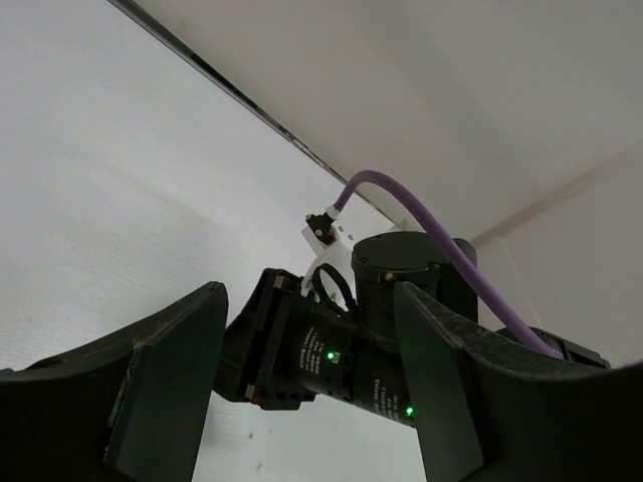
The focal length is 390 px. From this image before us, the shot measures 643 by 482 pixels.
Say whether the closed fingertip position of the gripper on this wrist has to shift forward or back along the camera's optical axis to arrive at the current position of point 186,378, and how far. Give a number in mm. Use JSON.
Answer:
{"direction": "back", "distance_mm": 45}

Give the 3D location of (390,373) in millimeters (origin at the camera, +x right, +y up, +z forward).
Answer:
(39, -75, 233)

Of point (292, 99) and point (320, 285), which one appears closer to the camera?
point (320, 285)

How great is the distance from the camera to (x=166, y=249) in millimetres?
382

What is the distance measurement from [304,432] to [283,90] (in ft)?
1.741

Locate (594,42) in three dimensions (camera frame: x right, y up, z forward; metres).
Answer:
(0.442, 0.334, 0.637)

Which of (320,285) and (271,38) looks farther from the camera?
(271,38)

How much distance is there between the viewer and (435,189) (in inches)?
33.99

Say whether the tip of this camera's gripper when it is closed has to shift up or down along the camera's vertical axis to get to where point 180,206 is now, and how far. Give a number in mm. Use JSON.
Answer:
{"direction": "up", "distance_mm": 60}

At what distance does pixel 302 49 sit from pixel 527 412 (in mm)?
657

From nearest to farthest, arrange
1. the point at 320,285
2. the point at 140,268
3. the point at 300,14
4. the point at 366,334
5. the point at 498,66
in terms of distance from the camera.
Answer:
the point at 366,334 → the point at 320,285 → the point at 140,268 → the point at 300,14 → the point at 498,66

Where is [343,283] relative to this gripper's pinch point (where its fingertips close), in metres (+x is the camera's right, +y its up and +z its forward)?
(0.019, -0.009, 0.117)

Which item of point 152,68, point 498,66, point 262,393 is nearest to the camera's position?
point 262,393

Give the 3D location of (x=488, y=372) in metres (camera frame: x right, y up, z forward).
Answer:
(0.027, -0.021, 0.064)

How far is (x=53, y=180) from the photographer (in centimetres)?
33.0

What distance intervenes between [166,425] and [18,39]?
449 mm

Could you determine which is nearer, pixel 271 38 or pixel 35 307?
pixel 35 307

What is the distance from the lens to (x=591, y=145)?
2.622 feet

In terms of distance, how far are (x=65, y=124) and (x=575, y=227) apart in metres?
0.926

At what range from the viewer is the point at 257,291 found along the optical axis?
29.4cm

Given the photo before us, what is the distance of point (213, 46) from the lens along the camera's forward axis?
1.982 feet

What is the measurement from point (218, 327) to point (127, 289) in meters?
0.235

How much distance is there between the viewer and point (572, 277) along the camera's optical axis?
2.658 ft

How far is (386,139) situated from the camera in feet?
2.478

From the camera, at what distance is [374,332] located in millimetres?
224

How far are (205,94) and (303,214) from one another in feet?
0.736

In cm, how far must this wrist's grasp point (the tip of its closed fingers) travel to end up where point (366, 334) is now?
9.6
